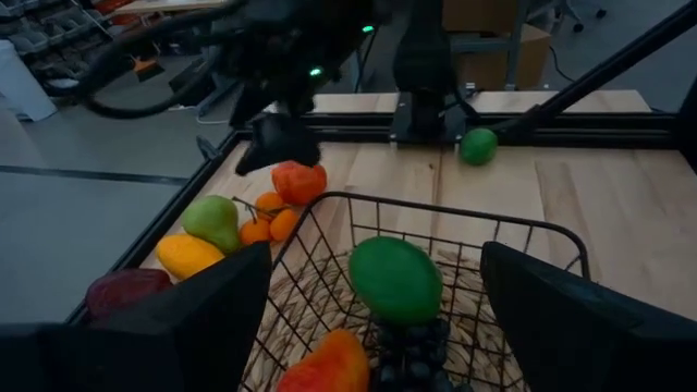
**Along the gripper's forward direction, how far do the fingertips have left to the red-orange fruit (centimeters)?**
37.4 cm.

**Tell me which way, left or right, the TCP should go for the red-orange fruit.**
Left.

